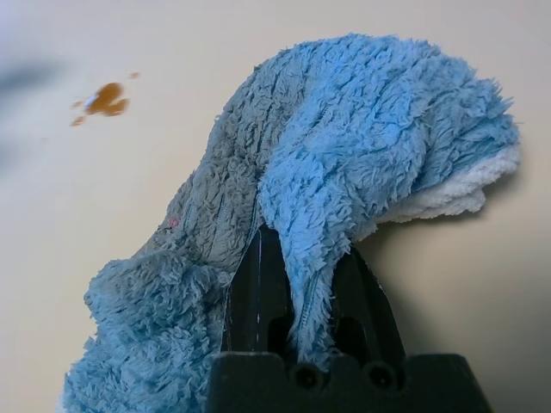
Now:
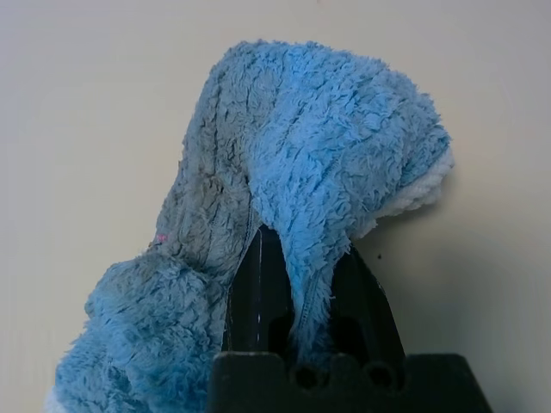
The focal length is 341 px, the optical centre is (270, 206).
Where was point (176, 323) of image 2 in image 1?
moved
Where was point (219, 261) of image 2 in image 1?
moved
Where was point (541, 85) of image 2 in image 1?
out of view
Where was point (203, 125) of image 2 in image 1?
moved
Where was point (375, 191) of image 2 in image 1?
moved
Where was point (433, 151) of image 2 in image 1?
moved
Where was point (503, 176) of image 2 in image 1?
out of view
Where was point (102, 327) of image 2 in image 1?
moved
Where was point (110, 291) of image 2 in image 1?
moved
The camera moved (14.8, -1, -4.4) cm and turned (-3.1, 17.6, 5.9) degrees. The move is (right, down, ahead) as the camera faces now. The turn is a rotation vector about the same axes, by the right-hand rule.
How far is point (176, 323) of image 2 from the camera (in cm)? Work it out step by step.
In image 1: it moved, so can't triangulate
Depth ≈ 9.0 cm
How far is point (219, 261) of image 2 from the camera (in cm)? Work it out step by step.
In image 1: it moved, so can't triangulate
Depth ≈ 10.7 cm
